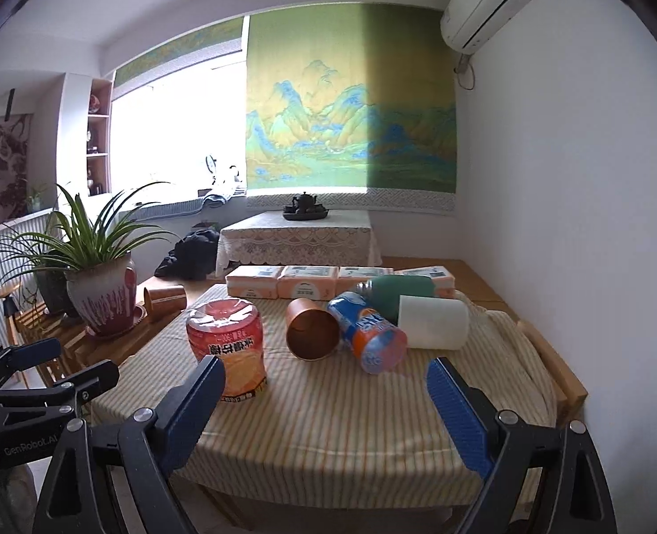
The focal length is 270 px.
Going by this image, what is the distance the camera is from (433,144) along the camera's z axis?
1.61m

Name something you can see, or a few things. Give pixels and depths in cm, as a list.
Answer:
- brown cup [312, 327]: 35.4 cm
- white cup [432, 321]: 33.7 cm
- can [368, 329]: 31.4 cm

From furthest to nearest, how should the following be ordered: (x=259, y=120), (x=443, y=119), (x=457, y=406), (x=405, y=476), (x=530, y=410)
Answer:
1. (x=259, y=120)
2. (x=443, y=119)
3. (x=530, y=410)
4. (x=405, y=476)
5. (x=457, y=406)

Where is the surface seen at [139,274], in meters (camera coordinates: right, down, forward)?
(-1.815, 0.044, 2.180)

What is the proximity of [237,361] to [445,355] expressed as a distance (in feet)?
0.90

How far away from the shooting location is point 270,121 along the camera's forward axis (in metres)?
1.67

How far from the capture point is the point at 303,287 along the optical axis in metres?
0.52

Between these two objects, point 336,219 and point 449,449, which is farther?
point 336,219

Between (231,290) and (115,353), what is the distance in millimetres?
272

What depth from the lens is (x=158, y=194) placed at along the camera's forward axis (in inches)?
100.86

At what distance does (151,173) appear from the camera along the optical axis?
2.53 meters

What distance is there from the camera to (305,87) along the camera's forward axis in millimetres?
1569

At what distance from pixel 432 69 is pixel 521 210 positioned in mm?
1164

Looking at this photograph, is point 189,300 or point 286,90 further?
point 286,90

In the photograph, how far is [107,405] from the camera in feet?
0.73

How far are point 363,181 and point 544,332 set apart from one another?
139.0 cm

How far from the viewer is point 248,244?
124.3 centimetres

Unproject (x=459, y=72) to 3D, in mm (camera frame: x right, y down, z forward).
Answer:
(900, -1360, 1379)
